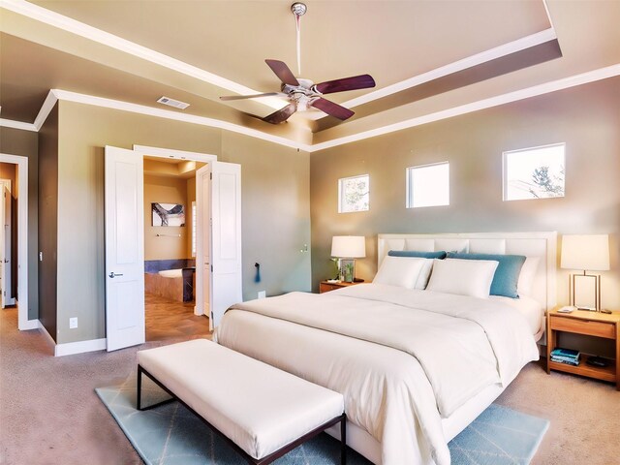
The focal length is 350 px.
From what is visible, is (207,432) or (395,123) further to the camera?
(395,123)

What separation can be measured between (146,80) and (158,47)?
346 mm

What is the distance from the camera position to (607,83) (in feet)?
10.9

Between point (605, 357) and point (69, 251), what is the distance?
556 centimetres

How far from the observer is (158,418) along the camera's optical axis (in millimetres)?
2494

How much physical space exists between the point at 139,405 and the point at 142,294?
187 centimetres

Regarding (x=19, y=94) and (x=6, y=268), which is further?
(x=6, y=268)

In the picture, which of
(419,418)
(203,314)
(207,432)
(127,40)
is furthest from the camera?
(203,314)

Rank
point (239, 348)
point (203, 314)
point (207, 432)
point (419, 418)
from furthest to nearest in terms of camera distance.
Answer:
point (203, 314)
point (239, 348)
point (207, 432)
point (419, 418)

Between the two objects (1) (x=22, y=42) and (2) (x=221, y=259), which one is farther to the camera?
(2) (x=221, y=259)

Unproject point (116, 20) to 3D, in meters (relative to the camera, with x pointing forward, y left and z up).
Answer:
(2.97, 1.65, 1.81)

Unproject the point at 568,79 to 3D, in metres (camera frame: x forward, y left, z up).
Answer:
(3.49, -2.59, 1.53)

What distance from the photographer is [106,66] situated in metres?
3.24

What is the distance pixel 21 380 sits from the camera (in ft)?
10.4

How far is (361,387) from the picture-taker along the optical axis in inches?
73.3

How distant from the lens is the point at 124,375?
3262 millimetres

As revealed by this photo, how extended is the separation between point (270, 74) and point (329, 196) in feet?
8.09

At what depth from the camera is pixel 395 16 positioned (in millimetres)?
2939

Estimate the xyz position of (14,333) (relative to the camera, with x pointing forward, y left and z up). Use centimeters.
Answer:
(464, 396, -135)

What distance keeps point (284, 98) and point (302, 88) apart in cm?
21

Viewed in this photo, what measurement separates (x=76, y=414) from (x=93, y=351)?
154cm

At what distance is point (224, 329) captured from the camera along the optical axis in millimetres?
3039

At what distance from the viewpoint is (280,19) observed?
2.99 m
